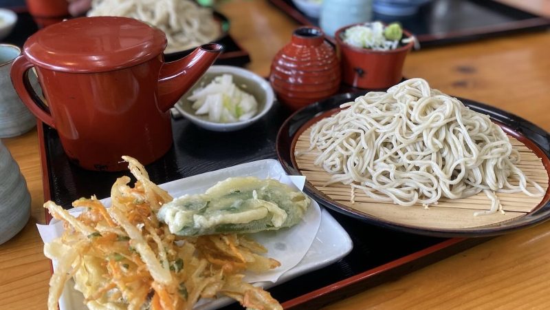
distance camera to the red plastic container at column 305, row 69 = 590 mm
the teapot lid at column 95, row 44 depth (from camera) = 462 mm
the spot at column 328, row 241 distance from viewpoint = 439 mm
the white ceramic bowl at column 239, row 80 depth from viewpoint = 620 mm
range the red plastic container at column 305, row 69 to the spot at column 361, row 113 = 92 mm
